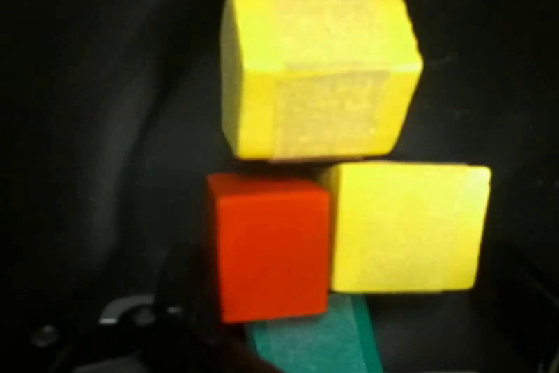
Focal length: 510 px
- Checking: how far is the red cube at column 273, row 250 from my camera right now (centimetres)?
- Depth: 13 cm.
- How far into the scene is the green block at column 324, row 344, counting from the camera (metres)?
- 0.14 m.
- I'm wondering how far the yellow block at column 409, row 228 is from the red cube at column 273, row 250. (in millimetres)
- roughly 36 mm
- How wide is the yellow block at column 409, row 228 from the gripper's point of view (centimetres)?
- The yellow block at column 409, row 228: about 4 cm.
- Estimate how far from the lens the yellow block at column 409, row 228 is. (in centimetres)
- 13 cm.
